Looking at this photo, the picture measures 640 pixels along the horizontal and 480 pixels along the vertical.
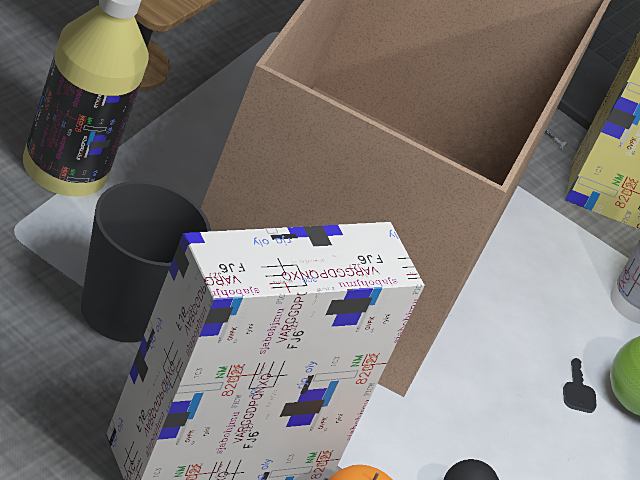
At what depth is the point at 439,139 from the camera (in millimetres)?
2058

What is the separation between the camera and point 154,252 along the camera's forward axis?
5.919ft

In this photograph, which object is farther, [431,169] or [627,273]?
[627,273]

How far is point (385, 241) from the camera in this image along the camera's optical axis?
163.5 cm

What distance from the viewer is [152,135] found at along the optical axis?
196.5cm

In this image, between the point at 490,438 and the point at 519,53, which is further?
the point at 519,53

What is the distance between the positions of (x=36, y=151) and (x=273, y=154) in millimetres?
221

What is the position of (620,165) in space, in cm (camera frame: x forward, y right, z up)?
(203.9, 25.6, 6.3)

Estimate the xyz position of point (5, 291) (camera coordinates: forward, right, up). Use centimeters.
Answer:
(178.5, -23.4, -3.8)

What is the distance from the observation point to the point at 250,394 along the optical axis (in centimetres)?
163.4

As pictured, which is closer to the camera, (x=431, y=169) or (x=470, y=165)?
(x=431, y=169)

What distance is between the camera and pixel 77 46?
5.903ft

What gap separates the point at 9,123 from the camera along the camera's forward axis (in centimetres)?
192.2

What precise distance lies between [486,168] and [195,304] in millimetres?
549

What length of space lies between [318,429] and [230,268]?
182mm

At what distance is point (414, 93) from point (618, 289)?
24.2 cm

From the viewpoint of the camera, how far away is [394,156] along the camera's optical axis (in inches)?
67.36
